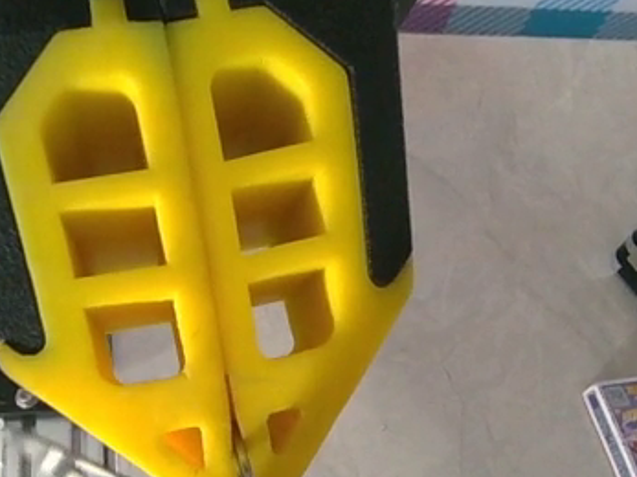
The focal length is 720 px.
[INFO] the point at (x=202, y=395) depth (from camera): 3.3 in
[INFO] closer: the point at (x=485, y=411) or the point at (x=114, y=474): The point at (x=114, y=474)
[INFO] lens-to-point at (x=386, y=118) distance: 3.3 in
